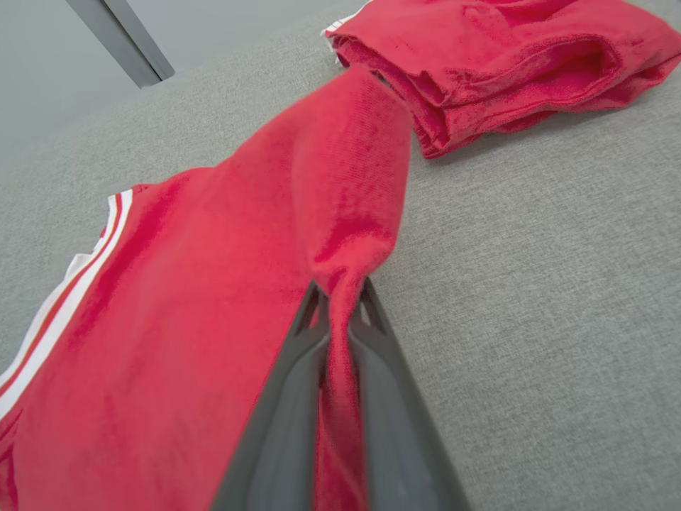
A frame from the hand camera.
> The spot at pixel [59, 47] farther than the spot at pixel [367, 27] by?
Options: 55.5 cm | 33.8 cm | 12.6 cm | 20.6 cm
33.8 cm
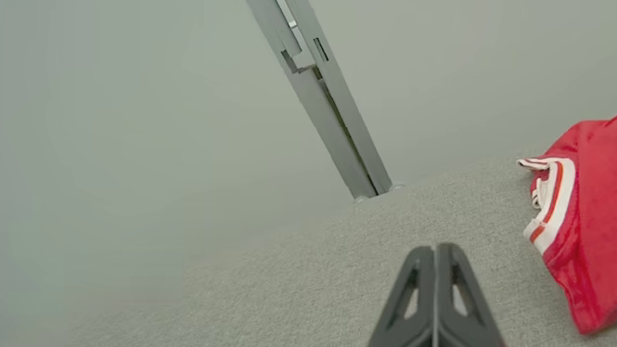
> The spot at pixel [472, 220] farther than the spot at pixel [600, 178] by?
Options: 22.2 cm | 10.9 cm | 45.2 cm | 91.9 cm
10.9 cm
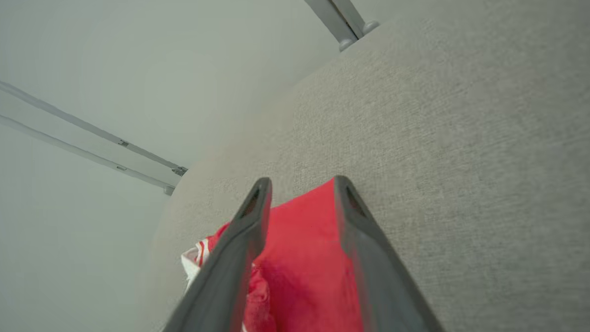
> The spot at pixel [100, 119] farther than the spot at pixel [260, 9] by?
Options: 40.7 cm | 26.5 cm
40.7 cm
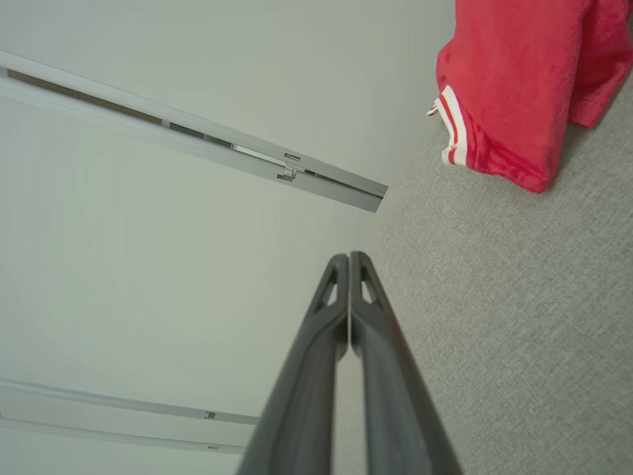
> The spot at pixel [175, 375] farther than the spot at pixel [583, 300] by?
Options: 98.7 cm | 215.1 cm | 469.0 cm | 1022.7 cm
98.7 cm
